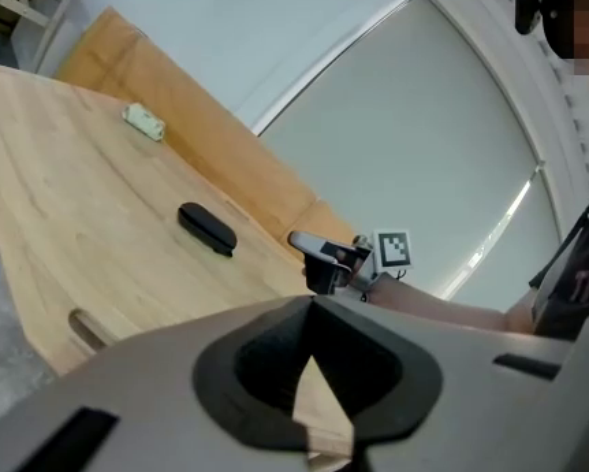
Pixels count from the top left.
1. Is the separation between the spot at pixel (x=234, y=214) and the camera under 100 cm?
yes
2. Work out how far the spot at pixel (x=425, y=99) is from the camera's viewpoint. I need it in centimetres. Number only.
89.3
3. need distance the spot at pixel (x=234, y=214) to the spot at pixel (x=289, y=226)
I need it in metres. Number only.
0.253
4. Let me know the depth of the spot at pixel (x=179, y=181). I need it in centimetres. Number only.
60.0
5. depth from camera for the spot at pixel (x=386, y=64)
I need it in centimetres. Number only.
83.0
